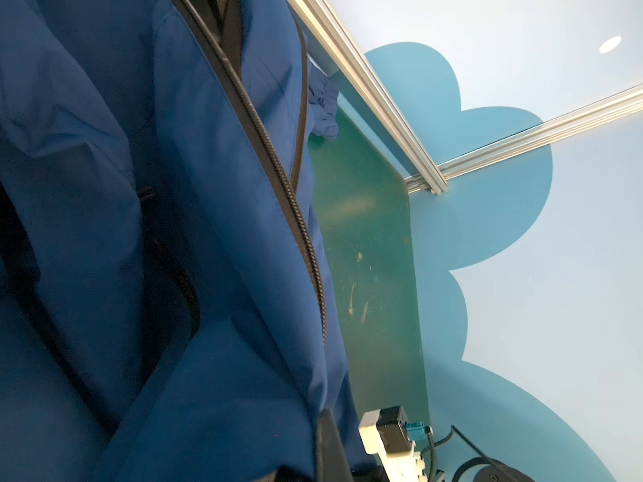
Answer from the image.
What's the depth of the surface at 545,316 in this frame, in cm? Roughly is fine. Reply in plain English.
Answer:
The estimated depth of the surface at 545,316 from the camera is 59 cm.
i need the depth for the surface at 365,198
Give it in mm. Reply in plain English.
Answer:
The surface at 365,198 sits 570 mm from the camera.
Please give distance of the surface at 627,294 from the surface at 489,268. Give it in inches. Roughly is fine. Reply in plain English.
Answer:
From the surface at 627,294 to the surface at 489,268 it is 9 in.
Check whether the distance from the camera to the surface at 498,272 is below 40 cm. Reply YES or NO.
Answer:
NO
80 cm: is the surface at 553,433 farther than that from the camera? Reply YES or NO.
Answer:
NO
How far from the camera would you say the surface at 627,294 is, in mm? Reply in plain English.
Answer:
The camera is separated from the surface at 627,294 by 530 mm.
